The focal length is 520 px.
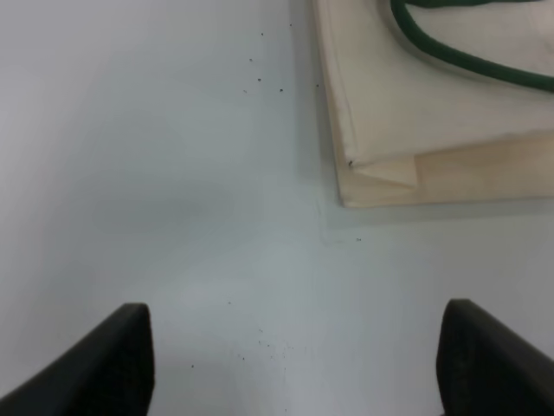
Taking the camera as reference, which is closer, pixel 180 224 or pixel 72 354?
pixel 72 354

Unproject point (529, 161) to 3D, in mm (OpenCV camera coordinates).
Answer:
(195, -39, 417)

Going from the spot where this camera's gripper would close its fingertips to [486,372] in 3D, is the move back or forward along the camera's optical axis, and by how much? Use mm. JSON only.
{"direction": "back", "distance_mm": 24}

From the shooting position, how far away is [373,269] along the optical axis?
400 millimetres

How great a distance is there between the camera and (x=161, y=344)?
36.8cm

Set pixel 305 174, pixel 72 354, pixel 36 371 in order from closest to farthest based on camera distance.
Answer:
pixel 72 354
pixel 36 371
pixel 305 174

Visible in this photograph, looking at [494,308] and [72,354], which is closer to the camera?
[72,354]

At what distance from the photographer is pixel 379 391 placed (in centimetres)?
35.6

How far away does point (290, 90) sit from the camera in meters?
0.489

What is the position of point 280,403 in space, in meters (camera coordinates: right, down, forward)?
(-0.001, 0.127, 0.351)

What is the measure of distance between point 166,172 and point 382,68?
0.202m

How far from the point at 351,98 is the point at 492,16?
0.173m

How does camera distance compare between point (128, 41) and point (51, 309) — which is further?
point (128, 41)

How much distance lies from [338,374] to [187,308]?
0.384 ft

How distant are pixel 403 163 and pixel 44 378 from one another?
33.6 centimetres

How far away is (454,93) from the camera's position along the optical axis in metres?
0.435

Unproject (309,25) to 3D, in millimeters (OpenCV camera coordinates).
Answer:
(28, -187, 532)

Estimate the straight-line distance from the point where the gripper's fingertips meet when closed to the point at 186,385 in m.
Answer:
0.256

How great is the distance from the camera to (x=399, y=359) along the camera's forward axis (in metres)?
0.367

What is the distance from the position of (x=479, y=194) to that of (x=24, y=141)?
38.2 centimetres

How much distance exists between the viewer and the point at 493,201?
1.416 feet

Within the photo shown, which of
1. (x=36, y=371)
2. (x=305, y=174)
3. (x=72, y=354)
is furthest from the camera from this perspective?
(x=305, y=174)

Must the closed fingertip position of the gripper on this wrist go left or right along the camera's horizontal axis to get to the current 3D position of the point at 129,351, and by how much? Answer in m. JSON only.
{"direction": "left", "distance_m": 0.034}

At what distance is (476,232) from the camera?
418mm

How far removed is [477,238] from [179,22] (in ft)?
1.148

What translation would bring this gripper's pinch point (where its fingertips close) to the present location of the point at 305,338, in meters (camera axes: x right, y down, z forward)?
(0.013, 0.060, 0.249)

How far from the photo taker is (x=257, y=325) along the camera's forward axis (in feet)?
1.234
